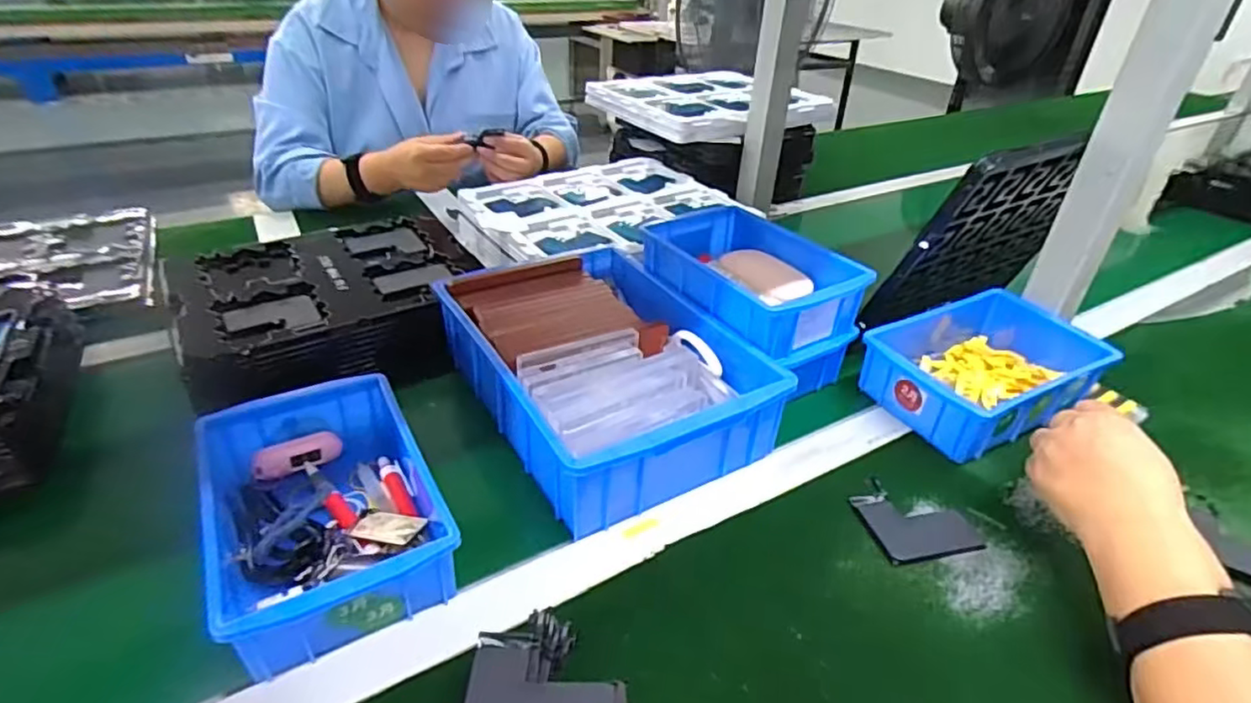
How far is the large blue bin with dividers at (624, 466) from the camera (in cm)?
56.9
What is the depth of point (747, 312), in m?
0.593
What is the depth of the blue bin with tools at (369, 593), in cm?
45.3
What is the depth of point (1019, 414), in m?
0.579
